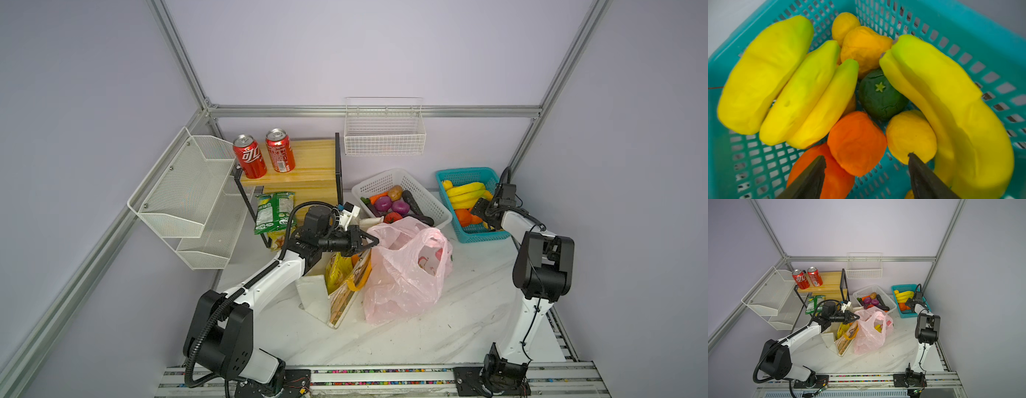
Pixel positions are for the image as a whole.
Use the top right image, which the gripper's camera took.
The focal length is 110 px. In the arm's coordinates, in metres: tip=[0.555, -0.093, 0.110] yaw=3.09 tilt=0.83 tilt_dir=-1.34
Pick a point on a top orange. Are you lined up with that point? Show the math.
Top orange: at (857, 143)
Going straight down, the gripper lands at: (870, 155)
Offset right in the picture ≈ -0.012 m
Offset up in the picture ≈ 0.011 m
Picture right, in the arm's axes = (cos(yaw), sin(yaw)) = (cos(3.09), sin(3.09)) = (-0.999, 0.052)
Picture up, in the arm's axes = (-sin(yaw), cos(yaw)) = (-0.052, -0.999)
Move = offset right * picture right + offset up * picture up = -0.012 * (-0.999, 0.052) + 0.011 * (-0.052, -0.999) = (0.011, -0.012) m
Goal = tip + move = (0.555, -0.093) + (0.011, -0.012) = (0.566, -0.105) m
Distance to move = sqrt(0.011^2 + (-0.012)^2) = 0.016 m
Lined up (within 0.02 m)? 0.016 < 0.02, so yes
